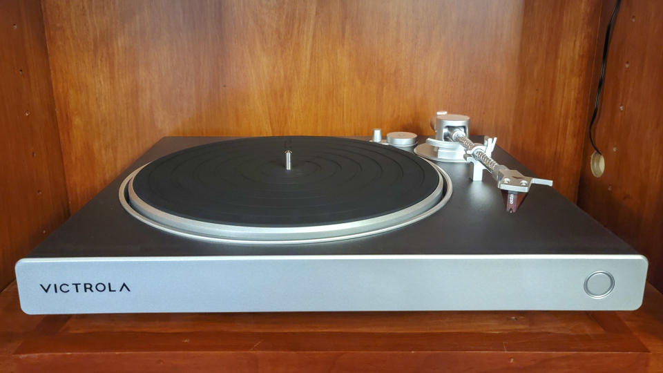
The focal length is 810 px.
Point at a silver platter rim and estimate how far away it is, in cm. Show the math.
Location: (282, 233)
Edge pixels: (130, 214), (447, 200)
Span in the image = √((447 - 130)² + (214 - 200)²) = 317 px
Physical span ≈ 25.5 cm
Depth = focal length · physical span / span in the image = 810 · 25.5 / 317 = 65.2 cm
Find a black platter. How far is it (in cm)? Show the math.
Location: (284, 194)
Edge pixels: (121, 194), (449, 186)
Span in the image = √((449 - 121)² + (194 - 186)²) = 328 px
Physical span ≈ 29.3 cm
Depth = focal length · physical span / span in the image = 810 · 29.3 / 328 = 72.4 cm
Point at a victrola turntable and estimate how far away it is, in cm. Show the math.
Location: (330, 233)
Edge pixels: (16, 266), (630, 247)
Span in the image = √((630 - 16)² + (266 - 247)²) = 614 px
Physical span ≈ 48.6 cm
Depth = focal length · physical span / span in the image = 810 · 48.6 / 614 = 64.1 cm
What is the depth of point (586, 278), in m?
0.622
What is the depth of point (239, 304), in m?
0.623
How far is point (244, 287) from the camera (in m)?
0.619
